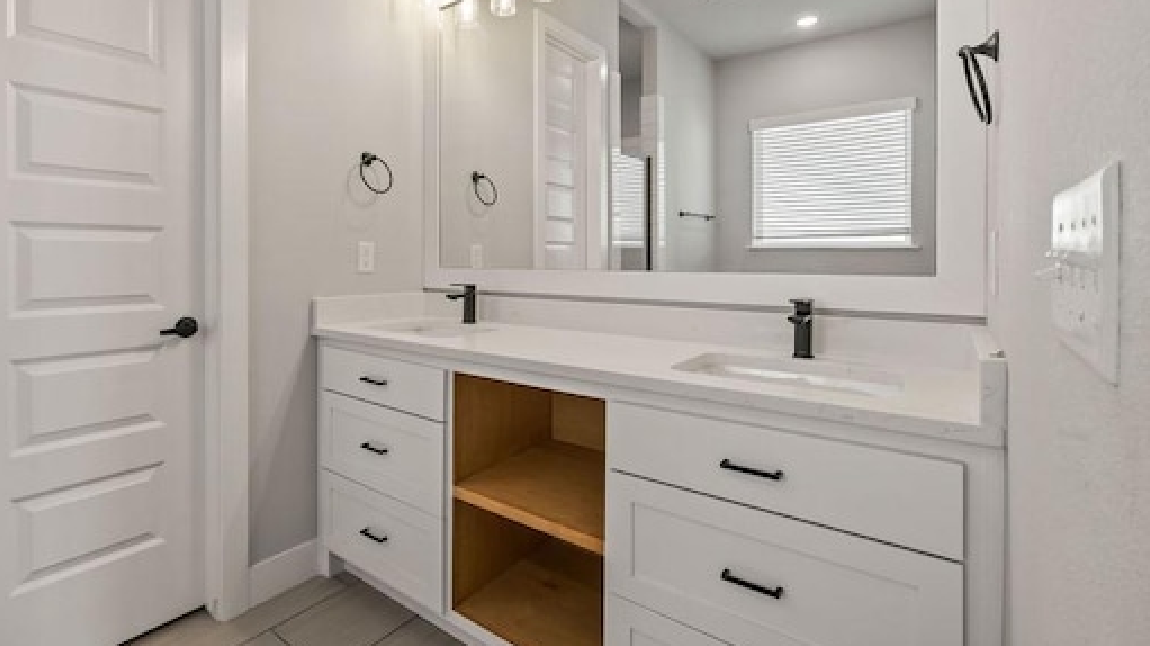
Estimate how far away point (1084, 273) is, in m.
0.372
